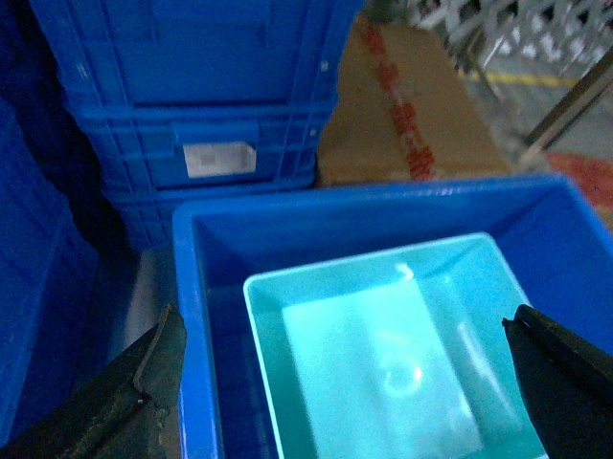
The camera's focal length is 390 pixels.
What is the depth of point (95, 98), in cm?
40.6
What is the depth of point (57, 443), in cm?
6.0
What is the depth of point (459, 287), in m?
0.544
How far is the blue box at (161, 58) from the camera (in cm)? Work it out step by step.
Real size: about 28.7 cm
Endpoints: (56, 58), (339, 58)
Apparent size = 339 - 56 = 283 px
Depth = focal length * real size / apparent size = 390 * 28.7 / 283 = 39.6 cm
